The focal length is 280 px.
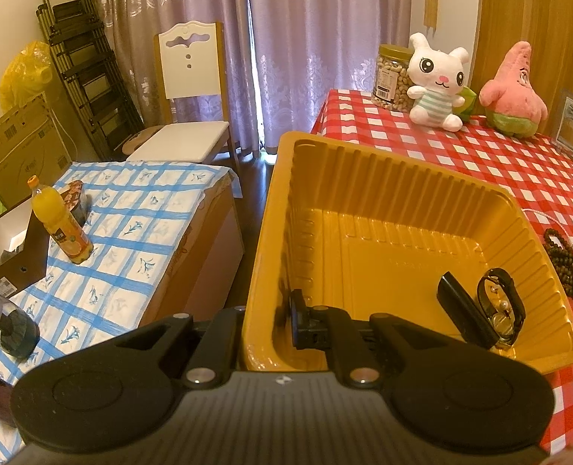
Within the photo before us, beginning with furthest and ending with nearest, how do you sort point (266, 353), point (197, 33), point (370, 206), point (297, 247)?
point (197, 33)
point (370, 206)
point (297, 247)
point (266, 353)

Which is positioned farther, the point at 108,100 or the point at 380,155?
the point at 108,100

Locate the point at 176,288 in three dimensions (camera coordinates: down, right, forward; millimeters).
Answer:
(142, -277, 661)

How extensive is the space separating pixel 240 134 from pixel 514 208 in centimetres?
164.8

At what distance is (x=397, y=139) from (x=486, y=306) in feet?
1.115

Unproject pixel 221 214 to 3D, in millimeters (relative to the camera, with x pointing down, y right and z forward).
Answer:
(-61, -217, 914)

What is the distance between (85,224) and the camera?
2.359 ft

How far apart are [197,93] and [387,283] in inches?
52.95

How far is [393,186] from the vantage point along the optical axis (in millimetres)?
251

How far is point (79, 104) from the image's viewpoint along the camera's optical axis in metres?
1.208

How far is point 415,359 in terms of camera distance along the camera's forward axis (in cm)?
6.1

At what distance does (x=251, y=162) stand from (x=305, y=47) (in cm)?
81.6

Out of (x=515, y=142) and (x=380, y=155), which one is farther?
(x=515, y=142)

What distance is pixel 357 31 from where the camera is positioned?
1.130 m

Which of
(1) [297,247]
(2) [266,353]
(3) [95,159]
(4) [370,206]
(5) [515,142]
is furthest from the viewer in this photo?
(3) [95,159]

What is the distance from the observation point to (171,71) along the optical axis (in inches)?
45.22

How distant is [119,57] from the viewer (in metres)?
1.383

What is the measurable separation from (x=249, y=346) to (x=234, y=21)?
1565 millimetres

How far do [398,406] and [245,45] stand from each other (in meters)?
1.599

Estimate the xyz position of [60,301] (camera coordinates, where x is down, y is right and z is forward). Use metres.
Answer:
(0.182, -0.579, 0.524)

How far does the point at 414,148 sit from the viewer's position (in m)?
0.421

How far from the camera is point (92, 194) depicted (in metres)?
0.828

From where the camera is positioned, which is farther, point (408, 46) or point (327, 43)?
point (327, 43)
